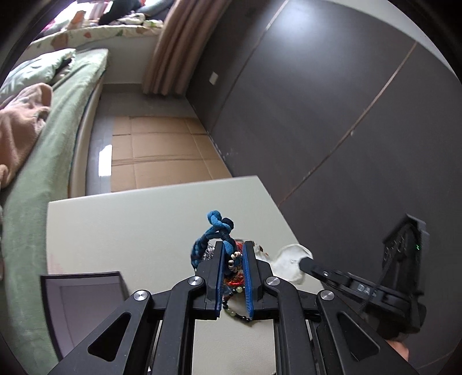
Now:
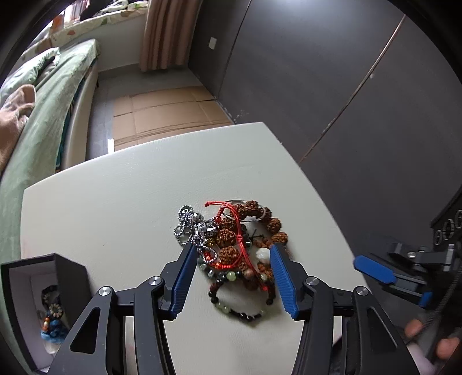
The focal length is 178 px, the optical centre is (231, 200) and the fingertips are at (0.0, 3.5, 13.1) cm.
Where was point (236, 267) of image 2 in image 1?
[242, 284]
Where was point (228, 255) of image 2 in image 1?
[238, 276]
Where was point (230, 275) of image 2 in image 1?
[238, 289]
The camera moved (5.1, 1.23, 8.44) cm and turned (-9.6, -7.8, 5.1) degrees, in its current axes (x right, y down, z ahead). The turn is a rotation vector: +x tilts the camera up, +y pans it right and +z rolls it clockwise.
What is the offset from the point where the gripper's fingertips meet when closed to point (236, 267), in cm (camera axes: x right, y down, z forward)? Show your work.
In image 1: (242, 284)
Lens distortion: too large to triangulate
Depth ≈ 15.7 cm
Right of the camera ≈ 0.4 cm
Down from the camera ≈ 6.3 cm
Offset = (right, down, depth) - fingertips = (0.4, 6.3, 15.7) - (0.0, 3.5, 13.1) = (0.4, 2.8, 2.6) cm
If I closed now, would that point be between the fingertips? no
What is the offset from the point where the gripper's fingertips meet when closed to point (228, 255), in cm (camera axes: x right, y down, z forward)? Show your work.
In image 1: (238, 276)
Lens distortion: small
Without the rotation = (238, 276) rotated by (9.6, 7.8, -5.1) degrees = (267, 242)
Parallax in x = 267 - 228 = 39 px
Pixels from centre = 267 - 231 = 36 px
Depth = (focal length * move right - pixels from centre * move ahead) / parallax = (178 * 5.1 - 36 * 8.44) / 39 = (907.8 - 303.84) / 39 = 603.96 / 39 = 15.5 cm
Right of the camera ≈ -0.3 cm
Down from the camera ≈ 5.0 cm
Offset = (right, down, depth) - fingertips = (-0.3, 5.0, 15.5) - (0.0, 3.5, 13.1) = (-0.3, 1.5, 2.4) cm
If I closed now, would that point be between the fingertips? no
